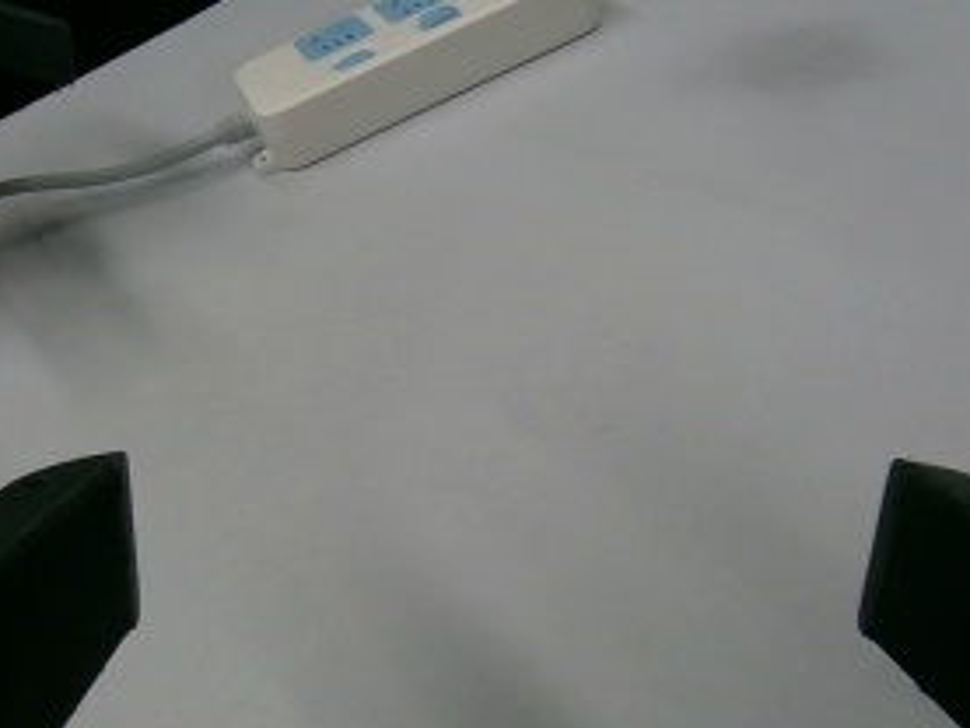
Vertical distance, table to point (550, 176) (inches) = 0.0
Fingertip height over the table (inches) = 2.8
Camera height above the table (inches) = 6.3
